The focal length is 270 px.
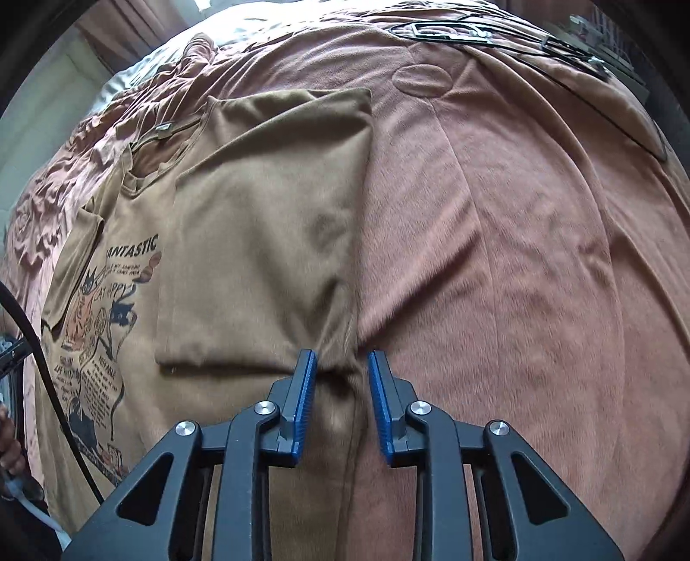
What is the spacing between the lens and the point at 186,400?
119mm

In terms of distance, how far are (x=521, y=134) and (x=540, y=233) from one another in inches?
3.43

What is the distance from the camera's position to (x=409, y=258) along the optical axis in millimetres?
128

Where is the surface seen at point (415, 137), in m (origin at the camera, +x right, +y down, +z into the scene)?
(0.047, -0.100, 0.153)

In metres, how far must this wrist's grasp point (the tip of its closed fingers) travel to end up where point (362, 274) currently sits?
0.046

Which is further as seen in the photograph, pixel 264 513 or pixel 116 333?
pixel 116 333

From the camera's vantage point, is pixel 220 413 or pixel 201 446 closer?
pixel 201 446

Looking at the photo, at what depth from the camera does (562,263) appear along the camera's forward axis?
10.7cm

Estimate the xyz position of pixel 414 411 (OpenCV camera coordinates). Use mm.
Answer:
(22, 36, 75)

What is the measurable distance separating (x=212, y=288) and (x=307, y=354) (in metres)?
0.071

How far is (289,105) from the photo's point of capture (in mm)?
176

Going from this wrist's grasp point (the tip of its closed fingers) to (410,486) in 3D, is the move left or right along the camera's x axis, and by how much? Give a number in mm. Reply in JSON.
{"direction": "right", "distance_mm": 29}

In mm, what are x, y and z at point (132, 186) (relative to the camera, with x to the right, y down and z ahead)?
(-238, -119, 224)

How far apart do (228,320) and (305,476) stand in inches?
3.29

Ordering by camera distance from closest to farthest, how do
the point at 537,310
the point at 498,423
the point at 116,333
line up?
1. the point at 498,423
2. the point at 537,310
3. the point at 116,333

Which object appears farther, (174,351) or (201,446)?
(174,351)

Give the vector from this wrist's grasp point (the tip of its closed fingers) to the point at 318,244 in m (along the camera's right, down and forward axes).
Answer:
(-0.013, -0.060, 0.008)

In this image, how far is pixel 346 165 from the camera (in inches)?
5.98

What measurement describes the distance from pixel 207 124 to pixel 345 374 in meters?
0.252

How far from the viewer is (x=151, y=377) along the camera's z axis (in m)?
0.129

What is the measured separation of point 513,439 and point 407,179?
13.8cm

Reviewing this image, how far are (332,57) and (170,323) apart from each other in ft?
0.871

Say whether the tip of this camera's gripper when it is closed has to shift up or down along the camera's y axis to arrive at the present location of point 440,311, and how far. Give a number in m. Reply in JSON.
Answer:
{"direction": "up", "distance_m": 0.027}

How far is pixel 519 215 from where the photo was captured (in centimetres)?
12.2

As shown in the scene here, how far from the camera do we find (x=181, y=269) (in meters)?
0.153

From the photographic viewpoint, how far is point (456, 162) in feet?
0.462

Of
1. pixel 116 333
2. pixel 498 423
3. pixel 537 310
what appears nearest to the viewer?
pixel 498 423
